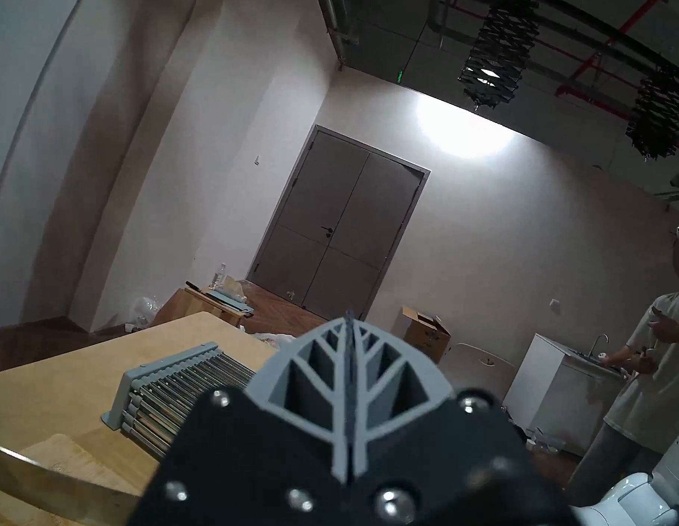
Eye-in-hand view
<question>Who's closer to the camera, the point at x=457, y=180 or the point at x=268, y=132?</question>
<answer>The point at x=268, y=132</answer>
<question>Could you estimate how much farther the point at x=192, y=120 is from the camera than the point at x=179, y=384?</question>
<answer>1.49 meters</answer>
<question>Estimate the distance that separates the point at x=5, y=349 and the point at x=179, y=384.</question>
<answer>1.66 meters</answer>
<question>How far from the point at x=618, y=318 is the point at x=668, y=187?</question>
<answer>2.16 meters</answer>
